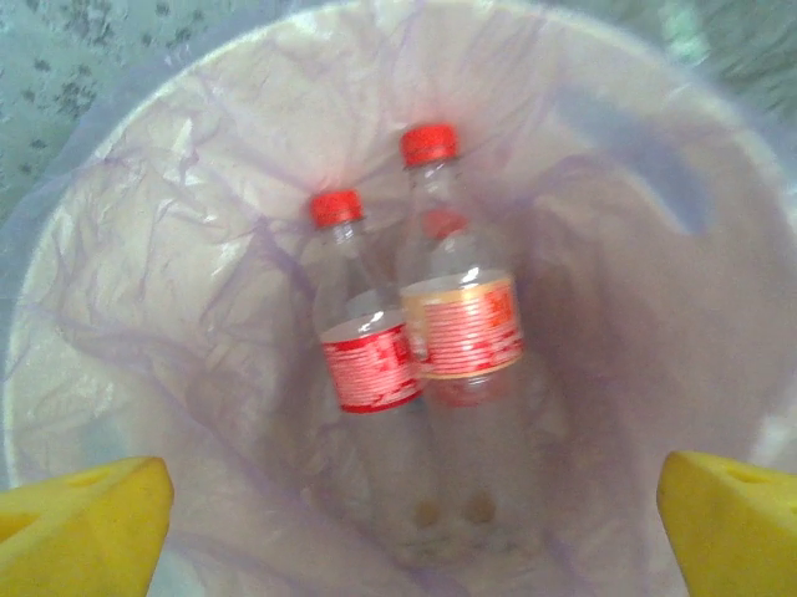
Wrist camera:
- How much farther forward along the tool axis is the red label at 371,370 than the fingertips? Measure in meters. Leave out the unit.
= 0.167
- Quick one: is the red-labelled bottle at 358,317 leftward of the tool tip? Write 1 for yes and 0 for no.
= 1
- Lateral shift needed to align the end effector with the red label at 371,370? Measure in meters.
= left: 0.022
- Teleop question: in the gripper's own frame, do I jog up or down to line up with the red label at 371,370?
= down
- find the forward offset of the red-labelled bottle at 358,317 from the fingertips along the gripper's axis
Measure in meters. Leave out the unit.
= 0.184
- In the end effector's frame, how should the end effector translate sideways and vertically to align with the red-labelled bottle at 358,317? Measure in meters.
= left: 0.031, down: 0.061
